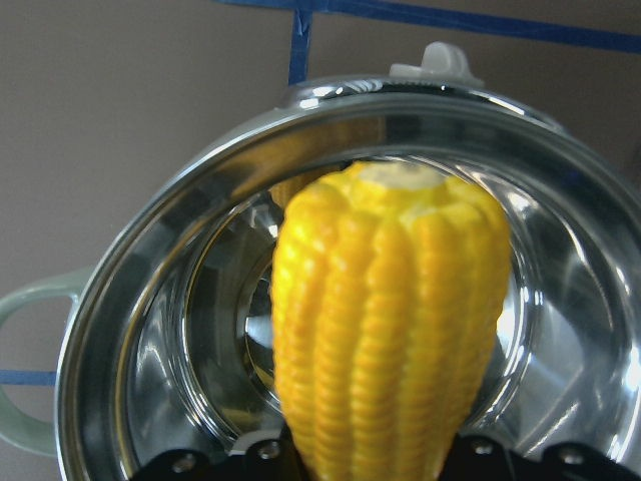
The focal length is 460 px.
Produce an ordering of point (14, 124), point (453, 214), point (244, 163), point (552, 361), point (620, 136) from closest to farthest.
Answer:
point (453, 214), point (244, 163), point (552, 361), point (14, 124), point (620, 136)

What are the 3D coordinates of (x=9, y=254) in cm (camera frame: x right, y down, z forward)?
(-18.8, 0.9, 27.6)

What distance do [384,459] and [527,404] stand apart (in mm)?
167

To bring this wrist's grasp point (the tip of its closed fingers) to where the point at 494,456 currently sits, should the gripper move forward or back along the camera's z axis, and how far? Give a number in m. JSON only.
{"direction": "back", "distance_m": 0.051}

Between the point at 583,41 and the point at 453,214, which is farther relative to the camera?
the point at 583,41

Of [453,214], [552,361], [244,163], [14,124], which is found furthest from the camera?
[14,124]

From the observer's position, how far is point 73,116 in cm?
26.0

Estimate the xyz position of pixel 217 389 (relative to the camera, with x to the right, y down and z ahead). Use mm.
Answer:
(-55, 78, 240)

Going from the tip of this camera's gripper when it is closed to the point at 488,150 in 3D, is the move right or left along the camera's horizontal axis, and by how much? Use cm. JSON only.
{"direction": "right", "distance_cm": 4.4}

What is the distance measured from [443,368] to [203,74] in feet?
0.73

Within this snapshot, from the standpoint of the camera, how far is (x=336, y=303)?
9.7cm

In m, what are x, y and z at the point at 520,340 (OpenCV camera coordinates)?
(0.104, 0.054, 0.247)

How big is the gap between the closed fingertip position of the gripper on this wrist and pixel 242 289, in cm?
10.6

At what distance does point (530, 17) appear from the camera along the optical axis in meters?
0.27

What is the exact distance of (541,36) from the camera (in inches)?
10.63

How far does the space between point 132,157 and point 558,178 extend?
0.22 m

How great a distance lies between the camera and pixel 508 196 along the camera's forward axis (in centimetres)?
18.8

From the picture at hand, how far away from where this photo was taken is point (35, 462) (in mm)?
310

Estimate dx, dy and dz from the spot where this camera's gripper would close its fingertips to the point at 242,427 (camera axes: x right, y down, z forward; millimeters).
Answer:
(-55, 41, 85)

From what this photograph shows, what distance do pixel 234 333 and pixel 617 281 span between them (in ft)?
0.59

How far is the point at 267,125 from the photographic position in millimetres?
143

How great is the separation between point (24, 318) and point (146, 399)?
152 mm

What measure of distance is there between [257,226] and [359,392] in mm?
138

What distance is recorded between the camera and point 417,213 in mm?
98

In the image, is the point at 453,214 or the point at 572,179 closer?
the point at 453,214

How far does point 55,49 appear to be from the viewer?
25.1cm

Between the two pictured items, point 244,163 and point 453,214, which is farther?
point 244,163
